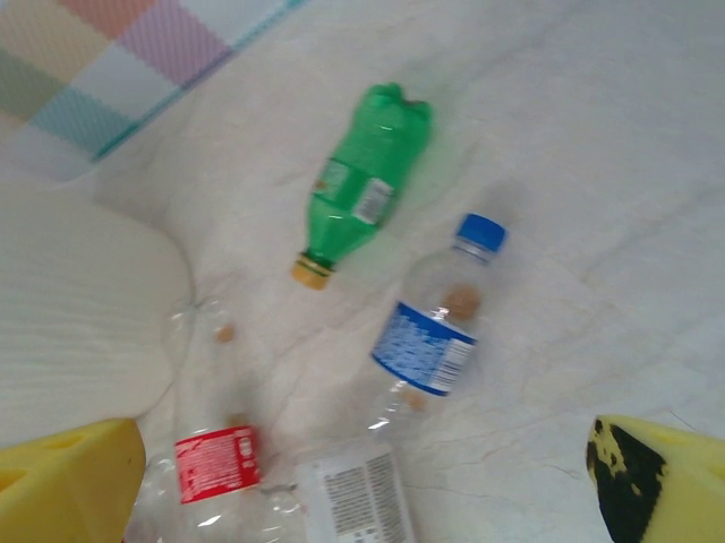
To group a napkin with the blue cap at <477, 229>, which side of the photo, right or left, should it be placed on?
right

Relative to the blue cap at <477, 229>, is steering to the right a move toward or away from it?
toward

